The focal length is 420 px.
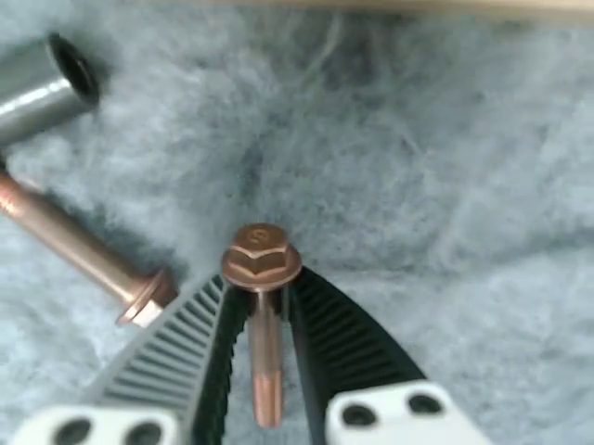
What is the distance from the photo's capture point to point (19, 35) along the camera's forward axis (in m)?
0.107

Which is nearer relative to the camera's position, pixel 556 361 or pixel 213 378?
pixel 213 378

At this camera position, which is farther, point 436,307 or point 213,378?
point 436,307

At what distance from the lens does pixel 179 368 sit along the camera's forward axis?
0.085 metres

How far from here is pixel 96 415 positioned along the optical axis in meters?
0.070

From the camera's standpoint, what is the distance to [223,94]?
0.111 metres

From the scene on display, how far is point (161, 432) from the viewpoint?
69 mm

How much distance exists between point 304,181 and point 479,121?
4.9cm

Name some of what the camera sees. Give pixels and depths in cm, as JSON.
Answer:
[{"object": "copper bolt", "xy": [266, 344], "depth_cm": 12.5}, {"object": "loose sleeve", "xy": [42, 88], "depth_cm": 10.3}]

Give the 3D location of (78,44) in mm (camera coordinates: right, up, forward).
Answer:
(-56, 47, 107)

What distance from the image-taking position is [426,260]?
125 mm

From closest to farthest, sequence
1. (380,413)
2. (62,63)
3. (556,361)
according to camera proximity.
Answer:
(380,413)
(62,63)
(556,361)

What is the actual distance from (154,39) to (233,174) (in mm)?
39

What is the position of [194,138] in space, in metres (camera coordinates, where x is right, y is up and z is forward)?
(-0.028, 0.024, 0.115)

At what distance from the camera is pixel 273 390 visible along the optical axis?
131 mm

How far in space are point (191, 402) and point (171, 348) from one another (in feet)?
0.053

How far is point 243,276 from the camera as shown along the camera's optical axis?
108 mm
